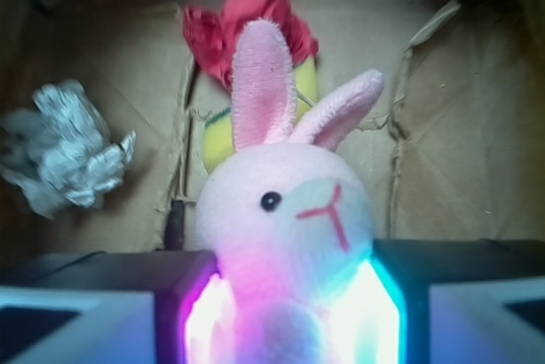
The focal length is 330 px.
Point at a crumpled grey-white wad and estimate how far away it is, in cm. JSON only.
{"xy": [61, 158], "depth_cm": 13.3}
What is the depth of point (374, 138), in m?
0.165
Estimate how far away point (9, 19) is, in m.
0.149
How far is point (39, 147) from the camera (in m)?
0.144
